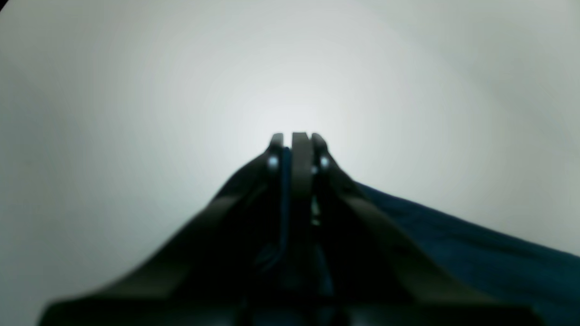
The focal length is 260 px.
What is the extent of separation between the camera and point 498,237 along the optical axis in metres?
0.160

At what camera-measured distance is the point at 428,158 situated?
183mm

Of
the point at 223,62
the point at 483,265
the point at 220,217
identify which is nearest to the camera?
the point at 220,217

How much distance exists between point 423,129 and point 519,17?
163 mm

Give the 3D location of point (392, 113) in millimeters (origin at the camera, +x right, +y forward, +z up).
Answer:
(78, 197, 38)

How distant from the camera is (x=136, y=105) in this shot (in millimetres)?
202

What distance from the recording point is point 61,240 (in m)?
0.164

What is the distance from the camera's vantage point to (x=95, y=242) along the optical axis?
0.535 ft

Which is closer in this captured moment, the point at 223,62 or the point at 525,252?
the point at 525,252

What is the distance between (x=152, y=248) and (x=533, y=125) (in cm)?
28.5

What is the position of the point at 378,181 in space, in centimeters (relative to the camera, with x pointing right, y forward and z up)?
(6.1, 17.7, -1.2)

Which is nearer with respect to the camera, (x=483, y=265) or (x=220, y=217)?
(x=220, y=217)

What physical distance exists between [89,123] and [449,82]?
11.17 inches

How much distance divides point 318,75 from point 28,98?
23.4 centimetres

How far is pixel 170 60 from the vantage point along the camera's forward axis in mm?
219

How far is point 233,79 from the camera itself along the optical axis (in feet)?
0.690

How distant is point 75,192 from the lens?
175 mm

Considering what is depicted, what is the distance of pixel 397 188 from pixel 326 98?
3.37 inches

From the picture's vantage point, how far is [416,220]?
0.166m

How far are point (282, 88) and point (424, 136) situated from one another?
11.4cm

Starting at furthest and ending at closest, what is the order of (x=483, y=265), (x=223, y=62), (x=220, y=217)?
(x=223, y=62) → (x=483, y=265) → (x=220, y=217)

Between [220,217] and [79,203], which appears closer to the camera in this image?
[220,217]

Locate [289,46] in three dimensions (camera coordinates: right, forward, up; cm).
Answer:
(-0.1, 22.3, 10.0)
